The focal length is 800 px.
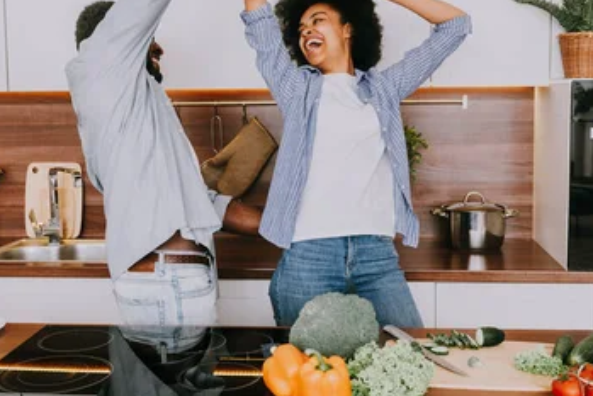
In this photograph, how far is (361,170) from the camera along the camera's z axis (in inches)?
83.0

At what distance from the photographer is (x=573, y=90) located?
249 centimetres

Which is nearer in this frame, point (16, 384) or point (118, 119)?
point (16, 384)

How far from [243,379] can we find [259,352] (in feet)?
0.49

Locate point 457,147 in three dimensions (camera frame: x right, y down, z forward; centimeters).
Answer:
(64, -20, 313)

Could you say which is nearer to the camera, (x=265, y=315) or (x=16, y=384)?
(x=16, y=384)

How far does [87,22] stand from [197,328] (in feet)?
2.96

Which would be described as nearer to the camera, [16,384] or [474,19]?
[16,384]

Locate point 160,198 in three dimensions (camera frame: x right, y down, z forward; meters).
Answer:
(-0.34, 0.00, 1.97)

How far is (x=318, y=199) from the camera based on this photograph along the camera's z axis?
2101 mm

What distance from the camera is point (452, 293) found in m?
2.57

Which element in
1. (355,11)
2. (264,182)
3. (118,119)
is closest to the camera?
(118,119)

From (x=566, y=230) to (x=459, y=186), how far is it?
634mm

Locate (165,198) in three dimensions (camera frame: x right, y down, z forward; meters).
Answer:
(-0.32, 0.00, 1.98)

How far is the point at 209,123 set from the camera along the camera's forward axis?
3.21 metres

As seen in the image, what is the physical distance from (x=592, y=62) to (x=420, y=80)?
67 centimetres

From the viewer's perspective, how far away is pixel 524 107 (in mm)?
3087

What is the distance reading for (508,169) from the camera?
3114 mm

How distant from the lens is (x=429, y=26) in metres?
2.76

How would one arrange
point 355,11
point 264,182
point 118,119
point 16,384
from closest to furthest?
point 16,384, point 118,119, point 355,11, point 264,182

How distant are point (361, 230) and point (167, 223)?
19.7 inches

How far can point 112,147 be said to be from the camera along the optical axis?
6.38ft

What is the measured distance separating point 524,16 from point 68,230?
192cm
